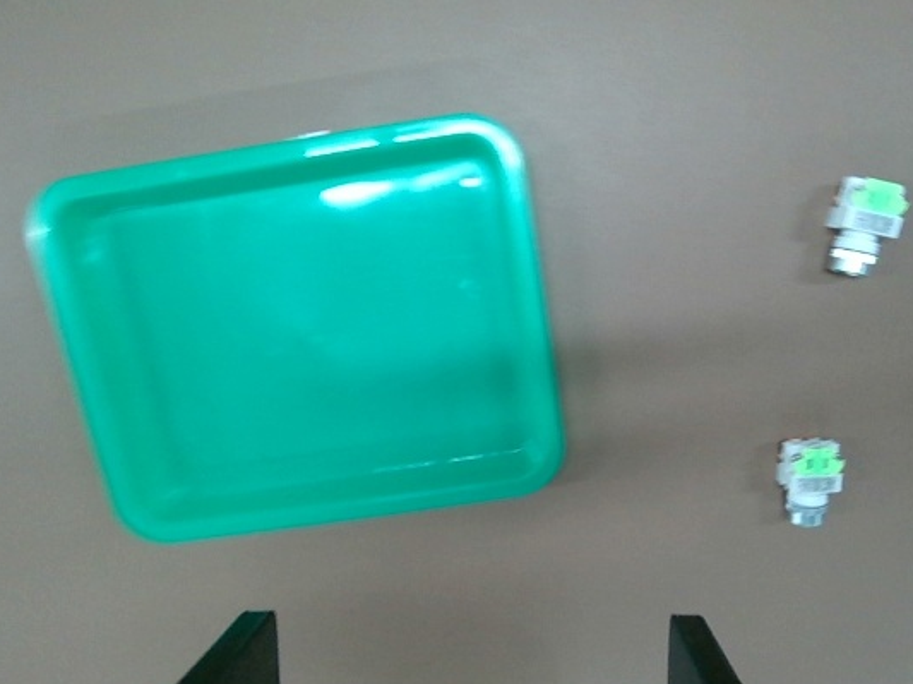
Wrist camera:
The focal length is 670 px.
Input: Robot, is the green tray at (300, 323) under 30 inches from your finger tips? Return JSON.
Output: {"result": true}
